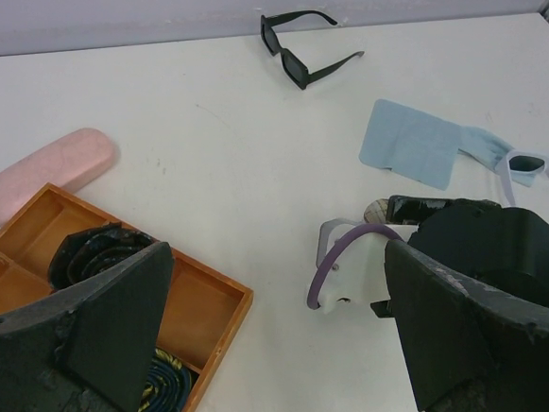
**what is distance of the spot at pixel (x=533, y=207) to the camera**
496 mm

**Compared with the spot at pixel (x=147, y=311), is the spot at pixel (x=15, y=166) closer to the camera?**
nope

**closer one? the spot at pixel (x=60, y=313) / the spot at pixel (x=373, y=272)**
the spot at pixel (x=60, y=313)

**Depth reading at the spot at pixel (x=48, y=221)?**
430 mm

**Can you measure the spot at pixel (x=15, y=166) to the spot at pixel (x=373, y=272)?**
419 mm

